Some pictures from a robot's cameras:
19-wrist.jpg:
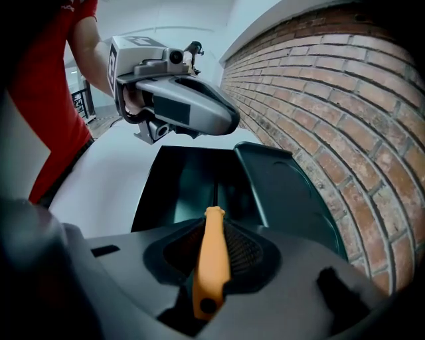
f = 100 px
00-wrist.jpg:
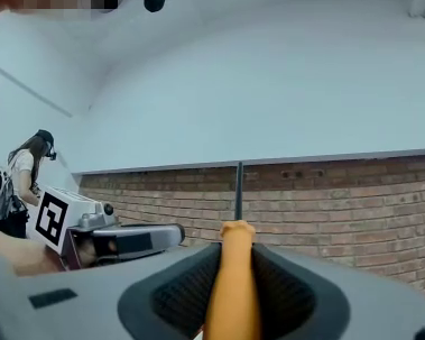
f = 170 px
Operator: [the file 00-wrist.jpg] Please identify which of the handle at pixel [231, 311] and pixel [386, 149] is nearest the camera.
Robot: the handle at pixel [231, 311]
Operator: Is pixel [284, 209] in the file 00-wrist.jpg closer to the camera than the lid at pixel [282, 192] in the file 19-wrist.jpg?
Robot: no
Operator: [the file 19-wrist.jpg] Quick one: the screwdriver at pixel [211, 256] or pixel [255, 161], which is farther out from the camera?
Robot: pixel [255, 161]
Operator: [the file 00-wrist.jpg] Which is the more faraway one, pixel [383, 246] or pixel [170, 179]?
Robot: pixel [170, 179]
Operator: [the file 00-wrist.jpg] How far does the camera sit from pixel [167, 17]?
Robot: roughly 153.3 centimetres
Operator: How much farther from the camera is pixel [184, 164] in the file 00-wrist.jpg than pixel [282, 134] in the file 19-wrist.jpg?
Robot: 66.8 centimetres
